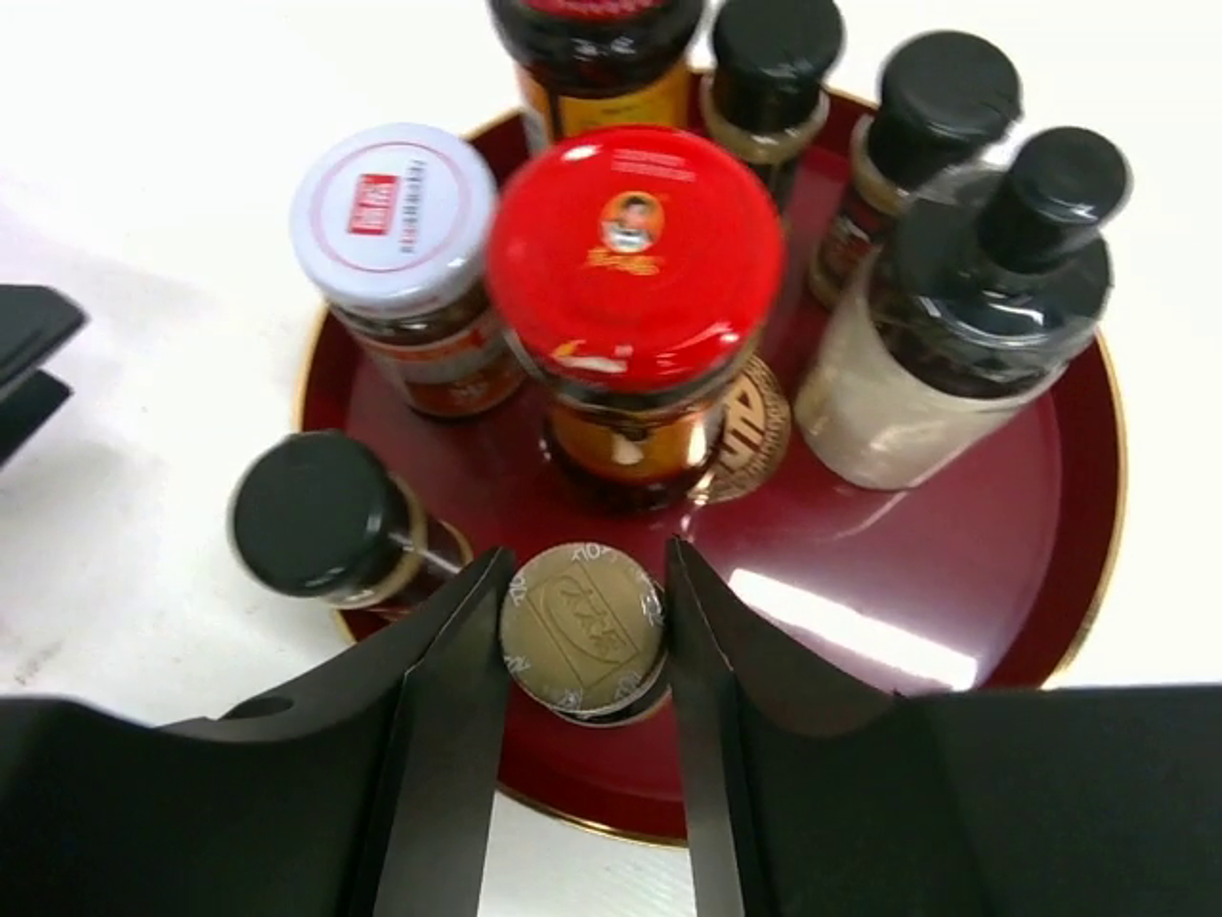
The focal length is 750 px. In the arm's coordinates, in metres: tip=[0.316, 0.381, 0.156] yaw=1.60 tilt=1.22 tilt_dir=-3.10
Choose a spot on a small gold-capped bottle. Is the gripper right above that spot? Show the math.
Small gold-capped bottle: at (583, 627)
Going straight down, the gripper lands at: (589, 562)
Error right in the image ~ 0.001 m
Error up in the image ~ -0.016 m
Image right, in the arm's axes = (cos(yaw), sin(yaw)) = (cos(1.60), sin(1.60)) = (-0.029, 1.000)
Image up, in the arm's axes = (-sin(yaw), cos(yaw)) = (-1.000, -0.029)
Move = error right * image right + error up * image up = 0.001 * (-0.029, 1.000) + (-0.016) * (-1.000, -0.029) = (0.016, 0.001) m
New position = tip + move = (0.316, 0.381) + (0.016, 0.001) = (0.332, 0.382) m
Distance to move = sqrt(0.016**2 + 0.001**2) = 0.016 m
Lined up (within 0.02 m)? 0.016 < 0.02, so yes
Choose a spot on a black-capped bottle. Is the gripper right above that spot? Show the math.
Black-capped bottle: at (321, 512)
Going straight down, the gripper lands at: (589, 562)
Error right in the image ~ -0.067 m
Error up in the image ~ 0.018 m
Image right, in the arm's axes = (cos(yaw), sin(yaw)) = (cos(1.60), sin(1.60)) = (-0.029, 1.000)
Image up, in the arm's axes = (-sin(yaw), cos(yaw)) = (-1.000, -0.029)
Move = error right * image right + error up * image up = -0.067 * (-0.029, 1.000) + 0.018 * (-1.000, -0.029) = (-0.016, -0.068) m
New position = tip + move = (0.316, 0.381) + (-0.016, -0.068) = (0.300, 0.313) m
Distance to move = sqrt((-0.016)**2 + (-0.068)**2) = 0.070 m
Lined up (within 0.02 m)? 0.070 >= 0.02, so no
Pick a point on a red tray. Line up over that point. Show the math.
Red tray: at (917, 575)
Going straight down, the gripper lands at: (589, 562)
Error right in the image ~ 0.111 m
Error up in the image ~ 0.022 m
Image right, in the arm's axes = (cos(yaw), sin(yaw)) = (cos(1.60), sin(1.60)) = (-0.029, 1.000)
Image up, in the arm's axes = (-sin(yaw), cos(yaw)) = (-1.000, -0.029)
Move = error right * image right + error up * image up = 0.111 * (-0.029, 1.000) + 0.022 * (-1.000, -0.029) = (-0.025, 0.110) m
New position = tip + move = (0.316, 0.381) + (-0.025, 0.110) = (0.291, 0.491) m
Distance to move = sqrt((-0.025)**2 + 0.110**2) = 0.113 m
Lined up before the move (within 0.02 m)? 0.113 >= 0.02, so no
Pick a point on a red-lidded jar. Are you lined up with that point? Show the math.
Red-lidded jar: at (634, 258)
Going straight down, the gripper lands at: (589, 562)
Error right in the image ~ 0.010 m
Error up in the image ~ 0.064 m
Image right, in the arm's axes = (cos(yaw), sin(yaw)) = (cos(1.60), sin(1.60)) = (-0.029, 1.000)
Image up, in the arm's axes = (-sin(yaw), cos(yaw)) = (-1.000, -0.029)
Move = error right * image right + error up * image up = 0.010 * (-0.029, 1.000) + 0.064 * (-1.000, -0.029) = (-0.064, 0.008) m
New position = tip + move = (0.316, 0.381) + (-0.064, 0.008) = (0.252, 0.389) m
Distance to move = sqrt((-0.064)**2 + 0.008**2) = 0.064 m
Lined up (within 0.02 m)? 0.064 >= 0.02, so no
